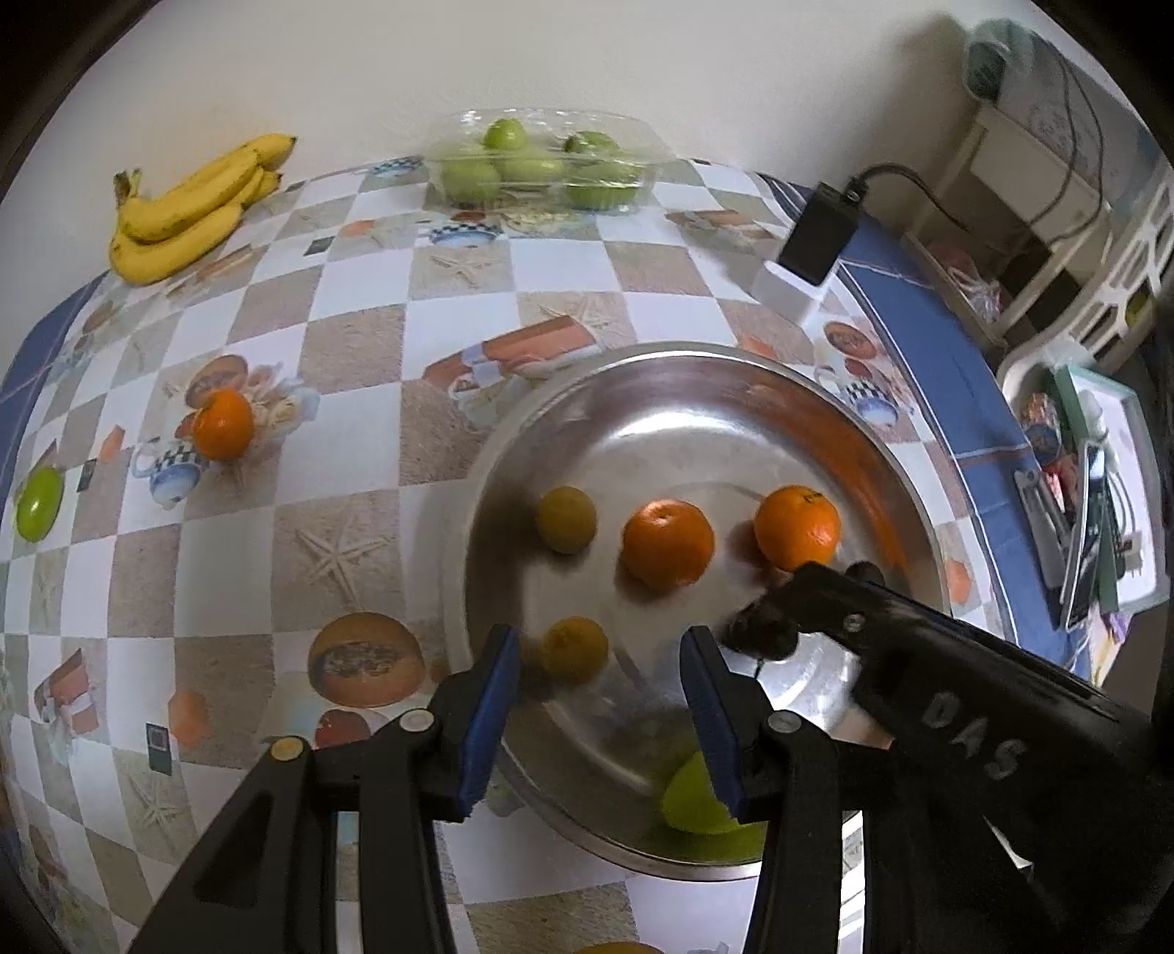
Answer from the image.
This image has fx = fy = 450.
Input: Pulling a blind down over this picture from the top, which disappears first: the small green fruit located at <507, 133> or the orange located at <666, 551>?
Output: the small green fruit
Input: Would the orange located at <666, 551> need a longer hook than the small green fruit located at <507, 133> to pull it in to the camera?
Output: no
